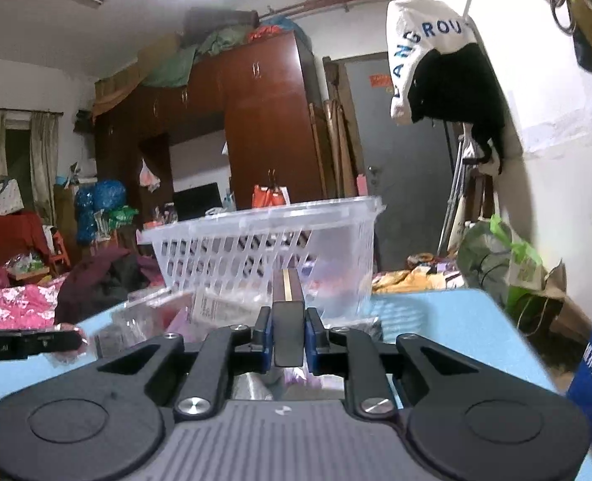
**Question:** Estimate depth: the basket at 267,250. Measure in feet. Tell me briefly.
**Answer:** Approximately 1.0 ft.

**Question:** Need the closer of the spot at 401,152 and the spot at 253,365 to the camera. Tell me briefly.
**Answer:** The spot at 253,365, it seems.

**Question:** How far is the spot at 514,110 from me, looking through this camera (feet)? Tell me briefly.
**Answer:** Around 2.9 ft.

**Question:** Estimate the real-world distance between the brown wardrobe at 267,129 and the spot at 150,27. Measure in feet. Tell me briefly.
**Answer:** About 7.1 ft, straight-line.

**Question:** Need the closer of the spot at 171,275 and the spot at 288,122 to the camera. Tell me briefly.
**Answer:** Looks like the spot at 171,275.

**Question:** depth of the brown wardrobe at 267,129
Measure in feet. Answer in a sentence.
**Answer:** The depth is 8.1 ft.

